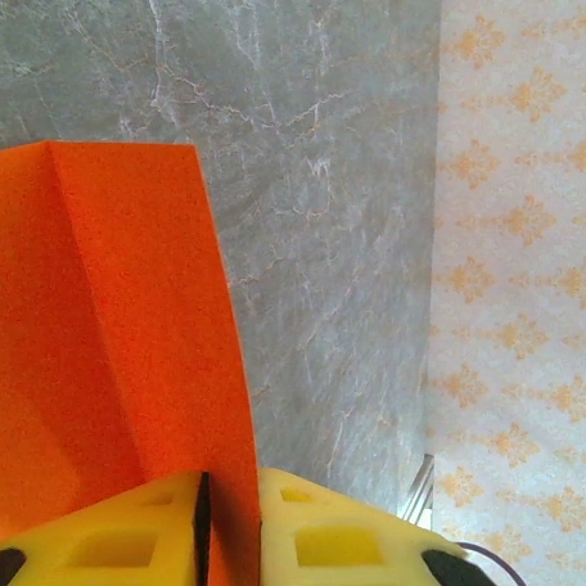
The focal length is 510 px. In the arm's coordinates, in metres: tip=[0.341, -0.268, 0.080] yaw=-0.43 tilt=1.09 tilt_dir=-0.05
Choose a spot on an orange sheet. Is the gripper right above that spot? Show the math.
Orange sheet: pixel (31, 356)
Where the gripper would land: (24, 441)
Offset right in the image ≈ 0.003 m
Offset up in the image ≈ 0.021 m
Image right, in the arm's axes = (cos(yaw), sin(yaw)) = (cos(-0.43), sin(-0.43)) = (0.909, -0.417)
Image up, in the arm's axes = (-sin(yaw), cos(yaw)) = (0.417, 0.909)
Move = offset right * image right + offset up * image up = 0.003 * (0.909, -0.417) + 0.021 * (0.417, 0.909) = (0.011, 0.018) m
Target = tip + move = (0.341, -0.268) + (0.011, 0.018) = (0.352, -0.250) m
Length of the move = sqrt(0.011^2 + 0.018^2) = 0.021 m
Lined up (within 0.02 m)? 0.021 >= 0.02, so no
